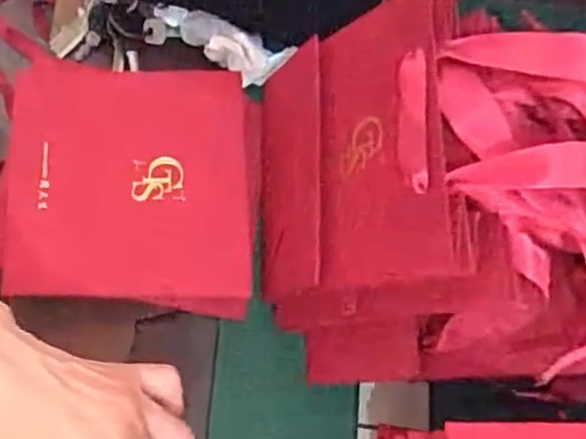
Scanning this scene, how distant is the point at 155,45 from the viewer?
45.9cm

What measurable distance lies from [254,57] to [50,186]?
150 mm

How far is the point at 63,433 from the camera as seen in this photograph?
271mm

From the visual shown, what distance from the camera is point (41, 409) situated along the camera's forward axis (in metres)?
0.27

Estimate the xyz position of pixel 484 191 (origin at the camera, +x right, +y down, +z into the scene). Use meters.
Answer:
(0.077, -0.012, 0.319)

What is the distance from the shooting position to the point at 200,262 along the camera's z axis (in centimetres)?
38.2

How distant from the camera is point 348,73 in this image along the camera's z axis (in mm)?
377

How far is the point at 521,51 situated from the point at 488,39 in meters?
0.01

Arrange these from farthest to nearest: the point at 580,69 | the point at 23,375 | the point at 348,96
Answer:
the point at 348,96, the point at 580,69, the point at 23,375

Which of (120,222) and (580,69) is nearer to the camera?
(580,69)

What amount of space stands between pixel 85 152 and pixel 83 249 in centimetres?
6.0

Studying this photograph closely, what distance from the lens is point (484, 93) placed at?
33.7 centimetres

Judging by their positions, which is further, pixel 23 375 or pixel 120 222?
pixel 120 222

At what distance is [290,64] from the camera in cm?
41.2

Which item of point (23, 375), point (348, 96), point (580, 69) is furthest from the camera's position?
point (348, 96)

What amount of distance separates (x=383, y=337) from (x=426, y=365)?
25 mm

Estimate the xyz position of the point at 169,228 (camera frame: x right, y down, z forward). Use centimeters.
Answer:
(-7.1, 0.5, 38.7)

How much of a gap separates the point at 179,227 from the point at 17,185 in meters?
0.10

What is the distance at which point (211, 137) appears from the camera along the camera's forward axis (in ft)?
1.33

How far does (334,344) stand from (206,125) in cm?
14.6

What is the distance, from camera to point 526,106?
13.92 inches

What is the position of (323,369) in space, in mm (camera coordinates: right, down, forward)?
(14, 85, 400)
